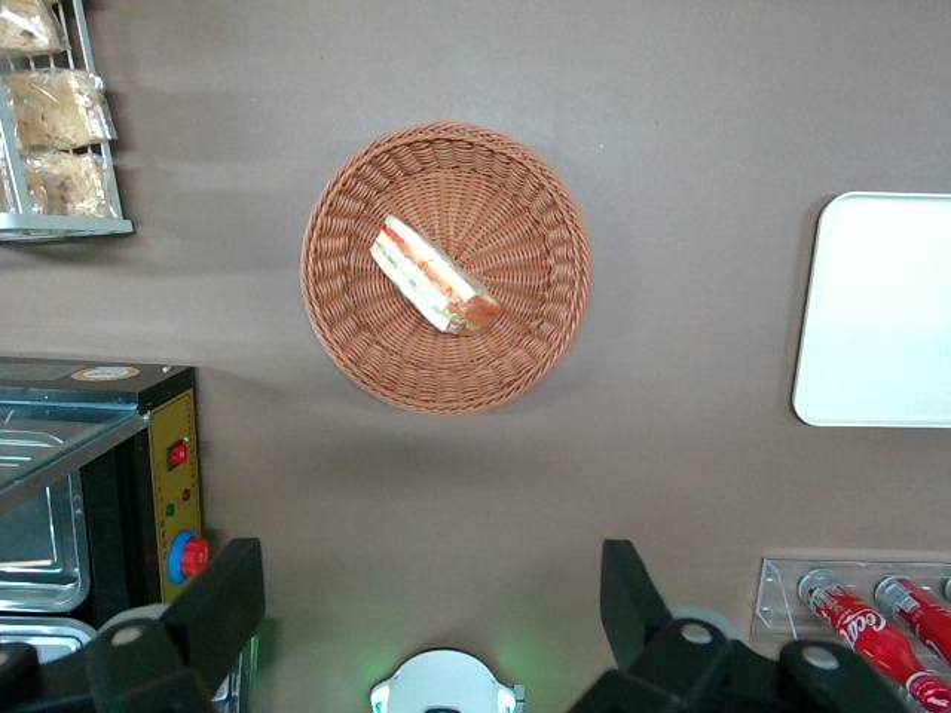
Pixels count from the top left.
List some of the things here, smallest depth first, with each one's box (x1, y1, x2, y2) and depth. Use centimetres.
gray wire rack: [0, 0, 134, 242], 47.4 cm
packaged bread: [371, 215, 501, 336], 52.0 cm
black toaster oven: [0, 358, 208, 628], 54.7 cm
packaged bread: [3, 68, 116, 152], 55.1 cm
packaged bread: [22, 152, 116, 217], 56.4 cm
brown wicker basket: [302, 122, 590, 414], 60.7 cm
red soda bottle: [798, 569, 951, 713], 63.9 cm
white rectangular tray: [793, 193, 951, 428], 65.9 cm
red soda bottle: [874, 576, 951, 662], 69.9 cm
clear plastic bin: [749, 559, 951, 713], 73.7 cm

